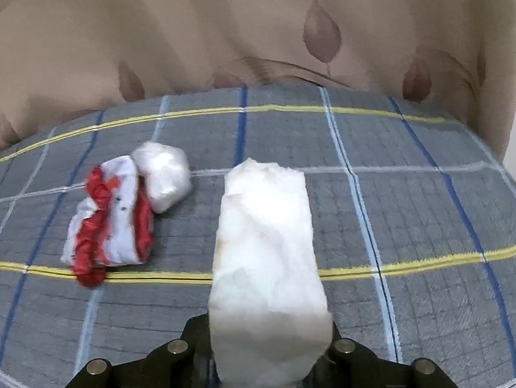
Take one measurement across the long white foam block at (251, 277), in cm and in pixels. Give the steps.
Real size ≈ 2.7 cm
Endpoints: (212, 277), (319, 277)
Size in pixels = 319 - 212 = 107 px
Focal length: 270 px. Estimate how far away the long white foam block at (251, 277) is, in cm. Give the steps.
Distance from the camera = focal length · real size / size in pixels = 270 · 2.7 / 107 = 6.8 cm
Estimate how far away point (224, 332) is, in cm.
6.3
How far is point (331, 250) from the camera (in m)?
0.192
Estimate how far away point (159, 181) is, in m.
0.206
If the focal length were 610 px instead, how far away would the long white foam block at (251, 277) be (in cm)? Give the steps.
Distance from the camera = focal length · real size / size in pixels = 610 · 2.7 / 107 = 15.4 cm
